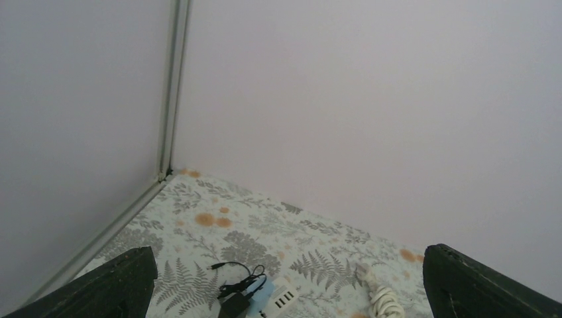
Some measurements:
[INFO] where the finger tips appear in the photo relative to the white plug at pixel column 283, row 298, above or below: above
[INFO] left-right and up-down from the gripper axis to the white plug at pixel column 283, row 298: 0 centimetres to the left, 34 centimetres down
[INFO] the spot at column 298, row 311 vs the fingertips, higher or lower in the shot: lower
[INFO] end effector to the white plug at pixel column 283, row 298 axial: 26 centimetres
